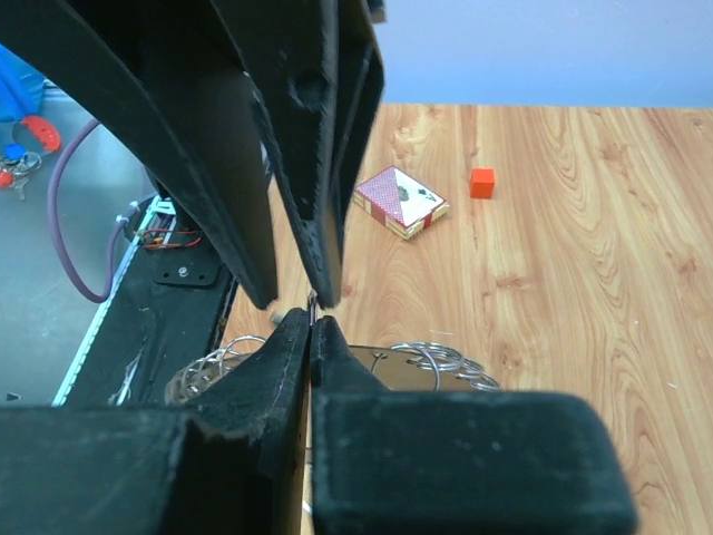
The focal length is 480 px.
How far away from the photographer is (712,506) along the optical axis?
14.52 inches

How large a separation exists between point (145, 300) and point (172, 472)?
0.505 metres

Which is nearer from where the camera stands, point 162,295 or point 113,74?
point 113,74

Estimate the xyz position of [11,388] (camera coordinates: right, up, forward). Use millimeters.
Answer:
(-328, -115, 435)

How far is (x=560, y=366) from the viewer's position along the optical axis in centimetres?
44.2

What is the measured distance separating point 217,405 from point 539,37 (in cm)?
73.6

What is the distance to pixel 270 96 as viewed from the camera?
3.84 inches

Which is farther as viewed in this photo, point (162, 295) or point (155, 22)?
point (162, 295)

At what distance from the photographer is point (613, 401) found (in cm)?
42.0

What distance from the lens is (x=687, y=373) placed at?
0.434 meters

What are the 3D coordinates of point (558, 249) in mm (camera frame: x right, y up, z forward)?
(218, 20, 529)

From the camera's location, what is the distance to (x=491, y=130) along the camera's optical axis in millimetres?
663

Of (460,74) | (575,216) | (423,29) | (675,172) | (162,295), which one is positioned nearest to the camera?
(162,295)

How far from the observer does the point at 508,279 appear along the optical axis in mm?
504

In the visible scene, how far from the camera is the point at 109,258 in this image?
1.725 feet

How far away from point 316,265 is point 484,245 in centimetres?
42.6

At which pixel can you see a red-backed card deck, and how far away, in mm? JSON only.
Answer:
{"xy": [401, 201], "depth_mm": 552}

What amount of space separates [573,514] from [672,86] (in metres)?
0.862

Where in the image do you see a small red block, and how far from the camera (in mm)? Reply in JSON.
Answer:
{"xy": [482, 183], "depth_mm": 567}
